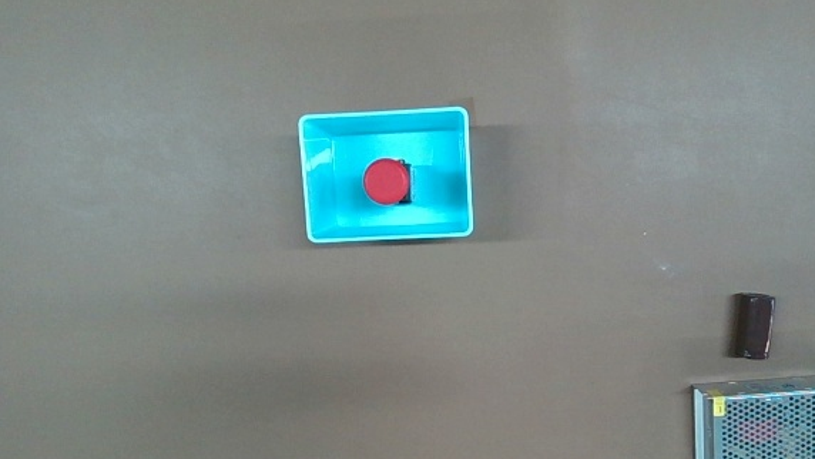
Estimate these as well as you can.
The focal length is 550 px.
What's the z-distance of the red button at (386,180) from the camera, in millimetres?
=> About 461 mm.
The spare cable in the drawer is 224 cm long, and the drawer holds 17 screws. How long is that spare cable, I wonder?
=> 224 cm
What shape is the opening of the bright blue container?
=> Rectangular, with rounded corners
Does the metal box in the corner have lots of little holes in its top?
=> Yes, its top is covered in small holes.
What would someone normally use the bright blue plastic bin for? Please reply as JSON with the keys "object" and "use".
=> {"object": "blue plastic bin", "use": "holding and storing small items"}
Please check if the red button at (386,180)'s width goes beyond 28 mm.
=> Yes.
